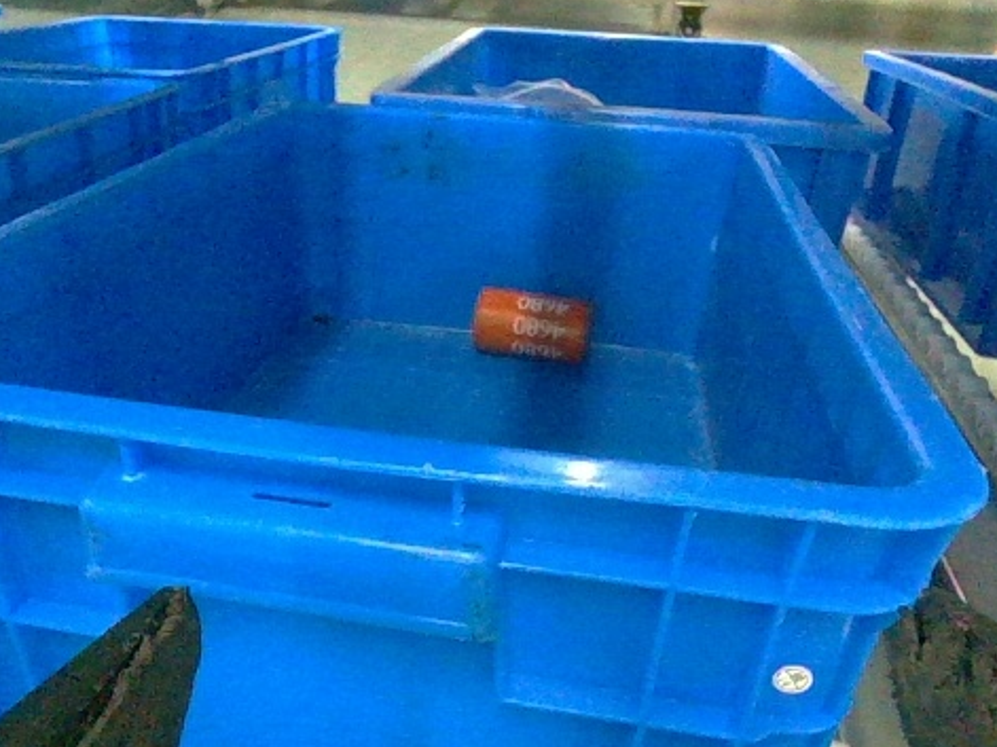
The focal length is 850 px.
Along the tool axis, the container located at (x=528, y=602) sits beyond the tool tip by 8.5 centimetres.
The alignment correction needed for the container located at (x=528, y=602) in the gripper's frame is 0.6 centimetres to the right and 7.3 centimetres down.
